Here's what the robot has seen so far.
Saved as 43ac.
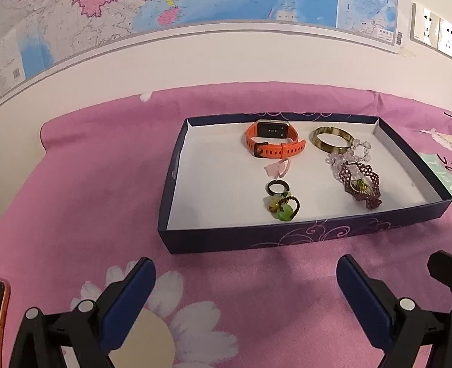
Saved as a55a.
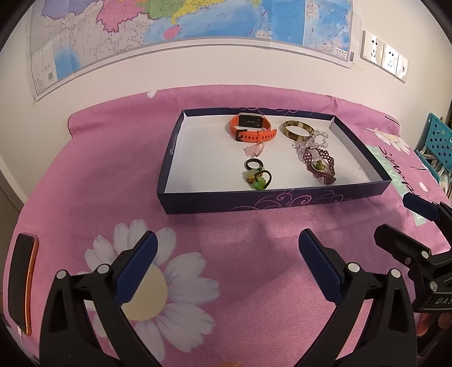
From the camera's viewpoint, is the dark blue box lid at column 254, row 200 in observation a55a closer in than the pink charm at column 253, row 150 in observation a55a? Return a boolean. true
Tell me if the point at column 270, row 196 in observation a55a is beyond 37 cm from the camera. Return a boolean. false
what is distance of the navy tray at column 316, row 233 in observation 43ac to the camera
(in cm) 16.2
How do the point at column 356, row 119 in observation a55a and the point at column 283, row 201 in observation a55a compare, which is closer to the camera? point at column 283, row 201 in observation a55a
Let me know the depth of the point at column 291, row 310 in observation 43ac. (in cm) 13.3
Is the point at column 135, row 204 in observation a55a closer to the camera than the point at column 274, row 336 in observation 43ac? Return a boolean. false
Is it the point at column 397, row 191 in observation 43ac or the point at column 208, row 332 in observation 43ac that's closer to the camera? point at column 208, row 332 in observation 43ac
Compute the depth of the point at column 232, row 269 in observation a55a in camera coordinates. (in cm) 13.3
